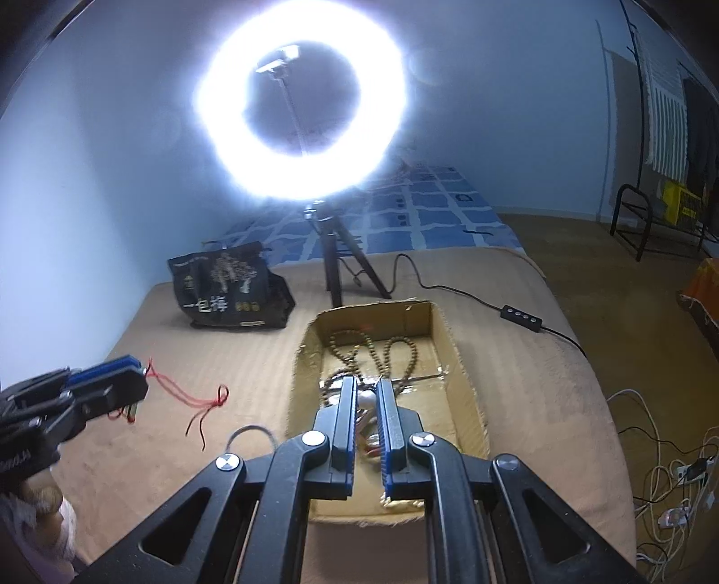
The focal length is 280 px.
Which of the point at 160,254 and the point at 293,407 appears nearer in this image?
the point at 293,407

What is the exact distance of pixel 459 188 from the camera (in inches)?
39.62

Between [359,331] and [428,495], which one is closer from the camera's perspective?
[428,495]

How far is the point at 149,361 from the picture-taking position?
1.431 ft

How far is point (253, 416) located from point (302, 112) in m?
0.398

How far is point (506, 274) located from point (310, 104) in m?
0.450

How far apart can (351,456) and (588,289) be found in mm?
1315

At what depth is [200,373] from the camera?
402mm

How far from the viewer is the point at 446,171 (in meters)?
1.254

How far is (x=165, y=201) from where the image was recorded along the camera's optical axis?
2.216 ft

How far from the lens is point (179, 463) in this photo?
0.273 m

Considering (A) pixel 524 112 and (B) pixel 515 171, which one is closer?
(A) pixel 524 112

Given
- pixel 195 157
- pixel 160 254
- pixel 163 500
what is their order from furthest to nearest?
1. pixel 195 157
2. pixel 160 254
3. pixel 163 500

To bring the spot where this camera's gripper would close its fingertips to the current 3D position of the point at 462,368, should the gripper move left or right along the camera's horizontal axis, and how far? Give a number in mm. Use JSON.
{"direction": "right", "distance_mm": 104}

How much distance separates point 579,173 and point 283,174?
1942 mm

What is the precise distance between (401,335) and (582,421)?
0.930 feet

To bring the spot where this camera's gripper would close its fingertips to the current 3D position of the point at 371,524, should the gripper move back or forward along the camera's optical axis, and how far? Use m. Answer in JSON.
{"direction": "forward", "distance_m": 0.033}

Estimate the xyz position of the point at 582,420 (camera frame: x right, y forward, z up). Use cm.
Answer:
(27.3, 24.1, -13.4)

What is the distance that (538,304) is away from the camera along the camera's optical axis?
411mm

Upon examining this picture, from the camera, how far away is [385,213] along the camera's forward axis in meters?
0.843

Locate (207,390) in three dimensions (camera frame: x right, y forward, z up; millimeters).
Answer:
(-240, 370, -121)

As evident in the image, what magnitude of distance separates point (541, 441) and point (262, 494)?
0.311m

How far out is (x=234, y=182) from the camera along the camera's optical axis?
1.052 m

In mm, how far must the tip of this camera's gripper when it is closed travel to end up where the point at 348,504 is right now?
183

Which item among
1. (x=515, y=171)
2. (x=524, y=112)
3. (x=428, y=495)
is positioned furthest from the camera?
(x=515, y=171)

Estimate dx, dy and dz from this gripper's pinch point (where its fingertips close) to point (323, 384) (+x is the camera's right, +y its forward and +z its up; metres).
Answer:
(-0.051, 0.218, -0.056)

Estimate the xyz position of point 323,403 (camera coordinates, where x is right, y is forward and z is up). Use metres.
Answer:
(-0.048, 0.329, -0.113)
